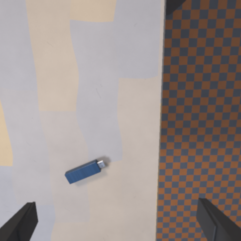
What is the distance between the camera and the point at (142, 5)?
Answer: around 20.2 cm
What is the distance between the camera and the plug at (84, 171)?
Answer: around 24.2 cm
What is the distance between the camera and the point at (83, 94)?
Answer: around 22.6 cm
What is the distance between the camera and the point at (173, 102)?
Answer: around 106.6 cm
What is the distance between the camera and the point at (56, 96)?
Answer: around 22.6 cm
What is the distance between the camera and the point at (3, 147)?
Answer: around 24.3 cm
